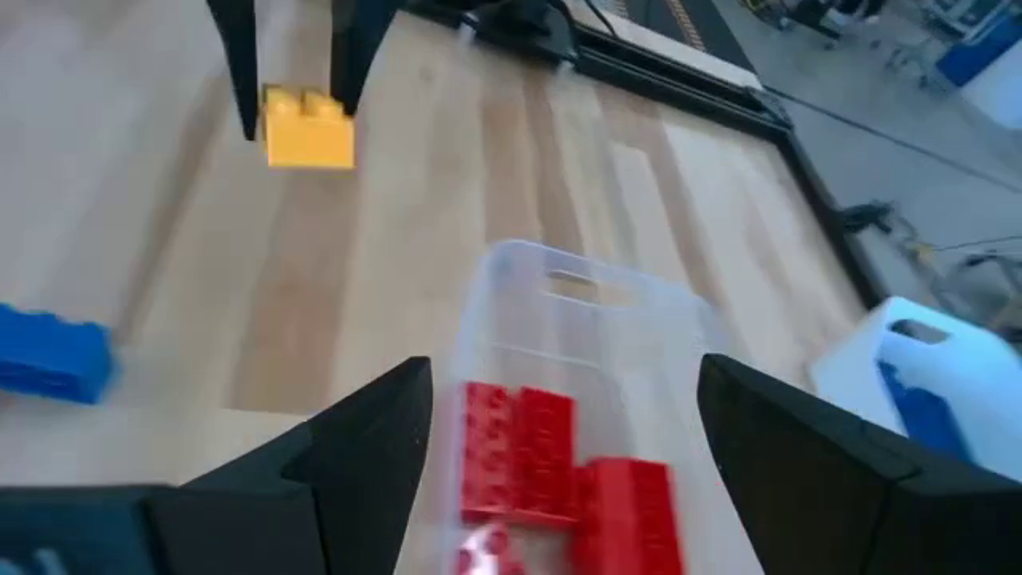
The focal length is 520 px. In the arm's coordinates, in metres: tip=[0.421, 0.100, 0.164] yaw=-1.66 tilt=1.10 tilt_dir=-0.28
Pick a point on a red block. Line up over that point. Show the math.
Red block: at (626, 542)
Going straight down, the gripper lands at: (409, 561)
Gap right in the picture ~ 0.093 m
Gap up in the picture ~ 0.008 m
Picture right, in the arm's axes = (cos(yaw), sin(yaw)) = (cos(-1.66), sin(-1.66)) = (-0.089, -0.996)
Picture up, in the arm's axes = (-sin(yaw), cos(yaw)) = (0.996, -0.089)
Move = gap right * picture right + gap up * picture up = 0.093 * (-0.089, -0.996) + 0.008 * (0.996, -0.089) = (0.000, -0.093) m
New position = tip + move = (0.421, 0.100) + (0.000, -0.093) = (0.421, 0.007) m
Distance to move = sqrt(0.000**2 + (-0.093)**2) = 0.093 m
Lined up before the move (within 0.02 m)? 0.093 >= 0.02, so no
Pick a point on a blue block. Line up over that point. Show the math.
Blue block: at (55, 352)
Going straight down, the gripper lands at: (409, 561)
Gap right in the picture ~ -0.151 m
Gap up in the picture ~ 0.051 m
Picture right, in the arm's axes = (cos(yaw), sin(yaw)) = (cos(-1.66), sin(-1.66)) = (-0.089, -0.996)
Picture up, in the arm's axes = (-sin(yaw), cos(yaw)) = (0.996, -0.089)
Move = gap right * picture right + gap up * picture up = -0.151 * (-0.089, -0.996) + 0.051 * (0.996, -0.089) = (0.064, 0.146) m
New position = tip + move = (0.421, 0.100) + (0.064, 0.146) = (0.485, 0.246) m
Distance to move = sqrt(0.064**2 + 0.146**2) = 0.159 m
Lined up before the move (within 0.02 m)? 0.159 >= 0.02, so no
